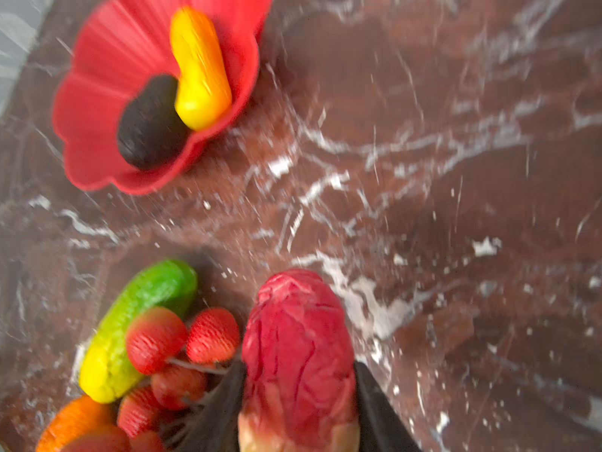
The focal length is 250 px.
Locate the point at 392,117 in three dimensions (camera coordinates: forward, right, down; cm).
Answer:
(19.8, 7.0, -7.8)

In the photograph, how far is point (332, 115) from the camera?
8.47 inches

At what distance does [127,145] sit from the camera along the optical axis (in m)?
0.214

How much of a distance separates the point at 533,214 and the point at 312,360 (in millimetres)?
165

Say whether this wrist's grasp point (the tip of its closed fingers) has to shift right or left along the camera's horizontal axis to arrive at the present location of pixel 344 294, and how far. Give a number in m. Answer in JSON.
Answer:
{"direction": "right", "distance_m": 0.034}

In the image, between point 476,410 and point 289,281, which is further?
point 476,410

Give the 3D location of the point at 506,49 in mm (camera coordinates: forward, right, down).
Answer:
(182, 143, -115)

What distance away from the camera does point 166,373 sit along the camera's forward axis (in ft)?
0.565

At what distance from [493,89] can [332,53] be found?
0.129 m

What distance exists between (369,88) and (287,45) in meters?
0.098

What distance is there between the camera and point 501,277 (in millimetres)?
155

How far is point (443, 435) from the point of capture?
148 mm

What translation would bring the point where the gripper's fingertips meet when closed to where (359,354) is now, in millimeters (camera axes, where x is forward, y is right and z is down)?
(77, 42, 30)

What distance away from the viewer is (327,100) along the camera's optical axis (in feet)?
0.720

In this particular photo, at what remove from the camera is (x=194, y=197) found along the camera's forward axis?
0.805 feet

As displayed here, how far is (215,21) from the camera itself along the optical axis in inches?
10.68

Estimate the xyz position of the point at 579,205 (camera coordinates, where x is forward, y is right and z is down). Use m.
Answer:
(0.151, 0.161, -0.011)

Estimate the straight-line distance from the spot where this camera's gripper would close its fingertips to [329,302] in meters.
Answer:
0.028

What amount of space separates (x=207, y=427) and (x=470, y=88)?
0.233 metres

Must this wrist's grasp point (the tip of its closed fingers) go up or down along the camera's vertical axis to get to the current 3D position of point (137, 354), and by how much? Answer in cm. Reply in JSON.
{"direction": "down", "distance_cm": 2.6}

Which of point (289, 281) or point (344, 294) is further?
point (344, 294)

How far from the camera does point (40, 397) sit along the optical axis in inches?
10.10

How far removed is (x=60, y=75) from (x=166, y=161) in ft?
1.062

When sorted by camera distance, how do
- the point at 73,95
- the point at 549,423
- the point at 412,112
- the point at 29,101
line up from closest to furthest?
1. the point at 549,423
2. the point at 412,112
3. the point at 73,95
4. the point at 29,101

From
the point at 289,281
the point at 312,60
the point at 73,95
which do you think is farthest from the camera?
the point at 73,95

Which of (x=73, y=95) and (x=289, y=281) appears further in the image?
(x=73, y=95)

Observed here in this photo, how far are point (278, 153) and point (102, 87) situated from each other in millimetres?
231
